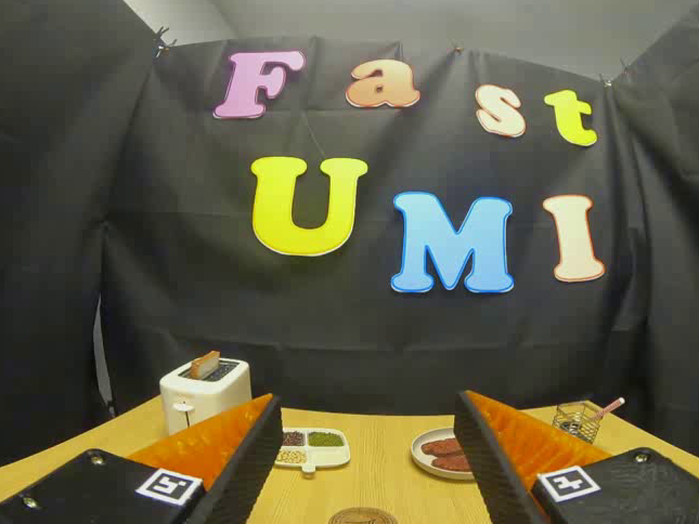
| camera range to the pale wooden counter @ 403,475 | 49.0 cm |
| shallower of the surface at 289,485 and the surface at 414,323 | the surface at 289,485 |
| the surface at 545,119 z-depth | 93.0 cm |
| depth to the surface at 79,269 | 75.9 cm |
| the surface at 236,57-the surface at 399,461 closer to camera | the surface at 399,461 |
